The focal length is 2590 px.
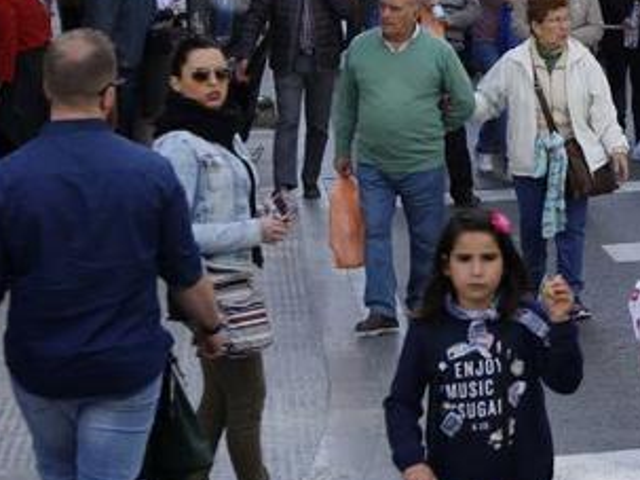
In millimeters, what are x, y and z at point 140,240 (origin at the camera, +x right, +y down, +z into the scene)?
(-455, 0, 6584)

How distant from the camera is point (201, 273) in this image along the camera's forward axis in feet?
22.3

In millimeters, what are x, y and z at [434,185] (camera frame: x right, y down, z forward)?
(505, -243, 11453)

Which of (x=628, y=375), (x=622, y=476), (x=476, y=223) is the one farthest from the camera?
(x=628, y=375)

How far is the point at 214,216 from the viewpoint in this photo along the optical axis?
7.76 meters

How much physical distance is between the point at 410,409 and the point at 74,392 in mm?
935

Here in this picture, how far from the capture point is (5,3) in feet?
44.5

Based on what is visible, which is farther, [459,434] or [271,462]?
[271,462]

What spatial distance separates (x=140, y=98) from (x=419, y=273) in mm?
1834

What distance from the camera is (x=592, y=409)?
33.4 ft

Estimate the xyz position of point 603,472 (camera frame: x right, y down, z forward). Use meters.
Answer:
(1.00, 0.83, 9.16)

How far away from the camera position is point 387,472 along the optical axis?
9.27 meters

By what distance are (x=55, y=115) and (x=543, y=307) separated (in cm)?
138

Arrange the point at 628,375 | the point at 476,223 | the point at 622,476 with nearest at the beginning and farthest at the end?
1. the point at 476,223
2. the point at 622,476
3. the point at 628,375

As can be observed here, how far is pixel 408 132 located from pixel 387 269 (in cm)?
73

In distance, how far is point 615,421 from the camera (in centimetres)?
995

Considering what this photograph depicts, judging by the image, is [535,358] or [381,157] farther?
[381,157]

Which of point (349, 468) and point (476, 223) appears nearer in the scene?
point (476, 223)

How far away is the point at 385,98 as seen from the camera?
11259mm

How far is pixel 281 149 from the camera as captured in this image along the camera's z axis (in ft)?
49.6

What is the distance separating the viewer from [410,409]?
20.5 ft

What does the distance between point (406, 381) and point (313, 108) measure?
9.03 metres

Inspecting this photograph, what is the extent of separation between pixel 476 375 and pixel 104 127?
1.19m
